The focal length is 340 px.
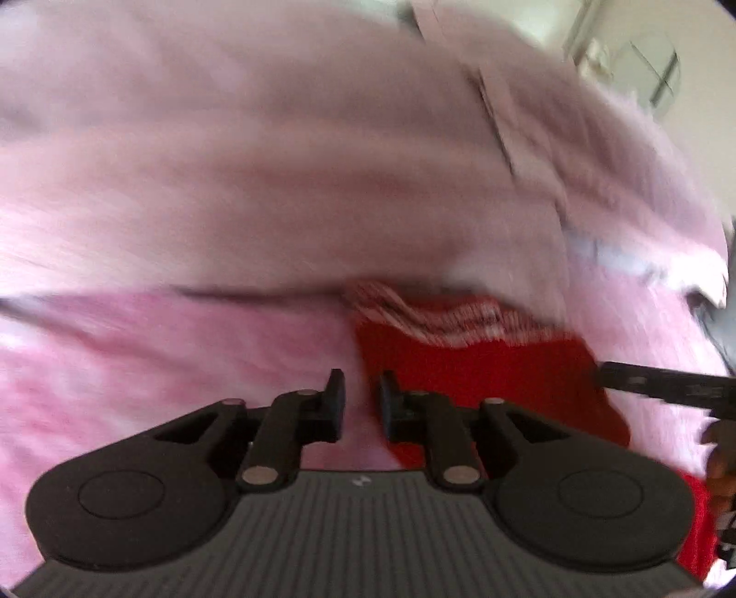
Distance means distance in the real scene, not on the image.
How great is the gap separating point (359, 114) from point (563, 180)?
217mm

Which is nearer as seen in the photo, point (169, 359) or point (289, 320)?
point (169, 359)

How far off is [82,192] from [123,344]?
0.270 feet

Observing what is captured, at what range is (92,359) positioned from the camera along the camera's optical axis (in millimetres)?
132

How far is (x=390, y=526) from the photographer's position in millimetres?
47

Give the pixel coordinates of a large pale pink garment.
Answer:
(276, 152)

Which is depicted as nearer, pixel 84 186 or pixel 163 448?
pixel 163 448

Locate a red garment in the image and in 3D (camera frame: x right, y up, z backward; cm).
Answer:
(483,368), at (7.4, -4.4, -19.4)

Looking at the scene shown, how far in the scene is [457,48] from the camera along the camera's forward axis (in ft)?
0.771

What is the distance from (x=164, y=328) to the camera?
0.158m

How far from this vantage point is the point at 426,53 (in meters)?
0.204

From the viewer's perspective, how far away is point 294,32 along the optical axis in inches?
6.36

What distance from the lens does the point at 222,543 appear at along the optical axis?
40mm

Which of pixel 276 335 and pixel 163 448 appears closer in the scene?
pixel 163 448

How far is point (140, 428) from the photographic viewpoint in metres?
0.124

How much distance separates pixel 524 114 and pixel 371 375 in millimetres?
222

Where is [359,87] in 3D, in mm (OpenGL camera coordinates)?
(-1, 114, -163)

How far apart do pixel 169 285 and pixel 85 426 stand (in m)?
0.092

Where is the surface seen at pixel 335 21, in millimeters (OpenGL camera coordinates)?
(-19, 196, -187)
